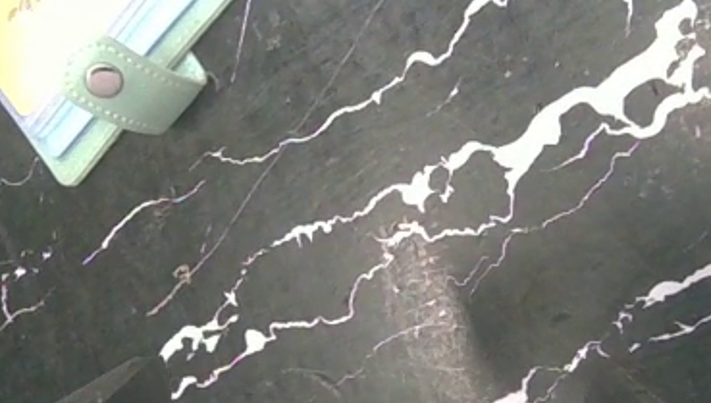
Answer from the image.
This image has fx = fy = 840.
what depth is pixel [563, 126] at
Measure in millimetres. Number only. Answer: 220
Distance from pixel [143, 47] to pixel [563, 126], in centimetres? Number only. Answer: 12.7
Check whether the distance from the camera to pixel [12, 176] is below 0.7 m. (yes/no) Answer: yes
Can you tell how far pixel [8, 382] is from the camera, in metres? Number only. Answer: 0.294
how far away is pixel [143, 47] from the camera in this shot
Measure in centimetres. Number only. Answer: 25.7
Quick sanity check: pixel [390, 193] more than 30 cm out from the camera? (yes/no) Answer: no
